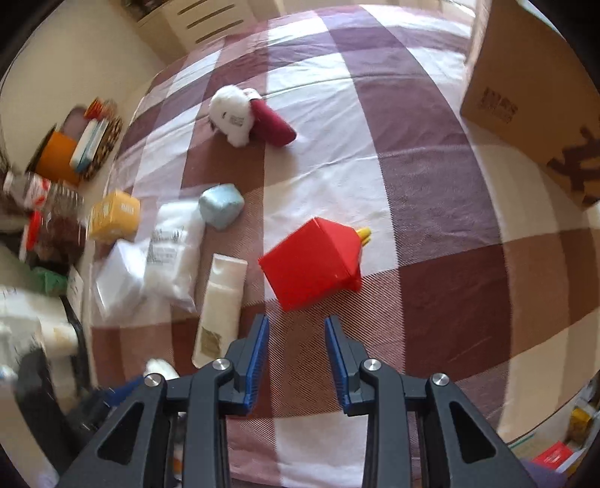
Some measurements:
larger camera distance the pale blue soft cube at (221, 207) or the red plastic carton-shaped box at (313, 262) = pale blue soft cube
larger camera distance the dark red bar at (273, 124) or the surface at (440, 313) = dark red bar at (273, 124)
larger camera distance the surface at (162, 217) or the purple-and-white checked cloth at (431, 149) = surface at (162, 217)
